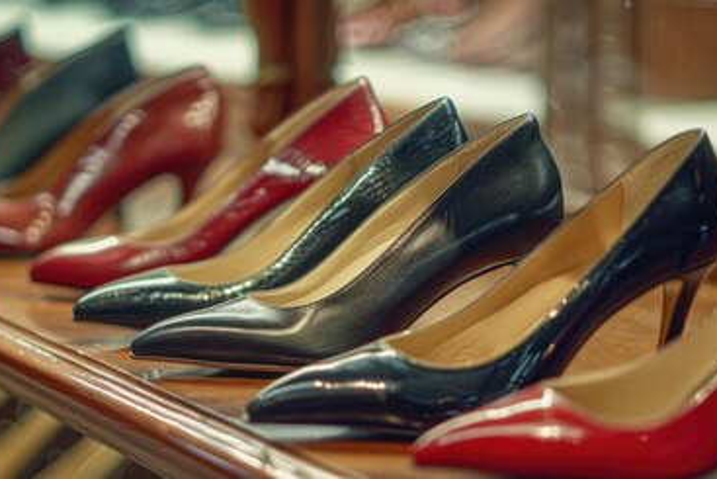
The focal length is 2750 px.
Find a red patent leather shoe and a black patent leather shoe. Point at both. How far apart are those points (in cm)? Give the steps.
Red patent leather shoe: at (227, 196), depth: about 156.0 cm
Black patent leather shoe: at (534, 304), depth: about 128.2 cm
Offset across the image: about 15.8 cm
Depth offset = 156.0 - 128.2 = 27.8 cm
Straight-line distance = sqrt(offset across the image^2 + depth offset^2) = sqrt(15.8^2 + 27.8^2) = 32.0 cm
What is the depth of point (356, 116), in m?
1.51
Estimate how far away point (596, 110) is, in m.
1.74
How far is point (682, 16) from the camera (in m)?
1.80
